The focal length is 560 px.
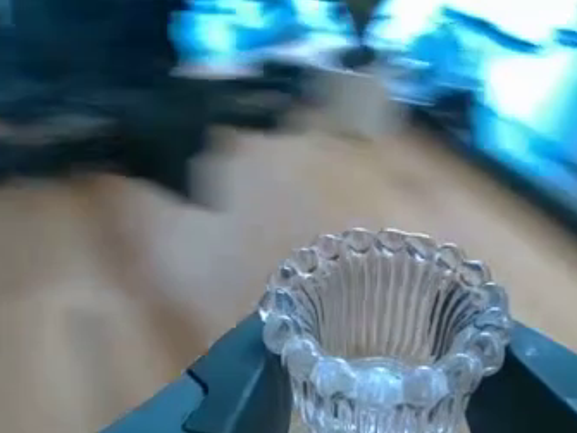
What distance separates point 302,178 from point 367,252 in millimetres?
466

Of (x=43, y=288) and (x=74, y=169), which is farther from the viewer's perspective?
(x=74, y=169)

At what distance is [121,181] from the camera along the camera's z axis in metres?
0.577

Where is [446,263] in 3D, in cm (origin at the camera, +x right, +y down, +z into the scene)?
(2.9, 0.8, 9.9)

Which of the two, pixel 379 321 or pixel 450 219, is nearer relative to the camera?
pixel 379 321

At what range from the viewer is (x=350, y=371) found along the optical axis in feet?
0.271

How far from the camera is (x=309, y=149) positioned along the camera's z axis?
61.2 cm

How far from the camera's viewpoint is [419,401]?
0.081m

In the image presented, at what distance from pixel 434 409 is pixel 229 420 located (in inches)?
1.42

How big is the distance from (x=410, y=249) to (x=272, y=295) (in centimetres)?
2.7

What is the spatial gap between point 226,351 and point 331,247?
0.030 metres

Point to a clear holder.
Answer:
(383, 344)

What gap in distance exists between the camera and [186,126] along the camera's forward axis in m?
0.314

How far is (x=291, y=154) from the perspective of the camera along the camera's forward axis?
0.604 meters

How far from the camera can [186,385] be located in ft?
0.232

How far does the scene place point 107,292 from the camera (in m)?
0.451

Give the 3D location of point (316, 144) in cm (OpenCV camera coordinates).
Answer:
(3.2, -8.0, 62.1)

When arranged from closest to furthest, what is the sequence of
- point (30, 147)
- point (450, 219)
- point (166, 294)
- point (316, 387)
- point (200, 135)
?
point (316, 387) → point (200, 135) → point (166, 294) → point (450, 219) → point (30, 147)
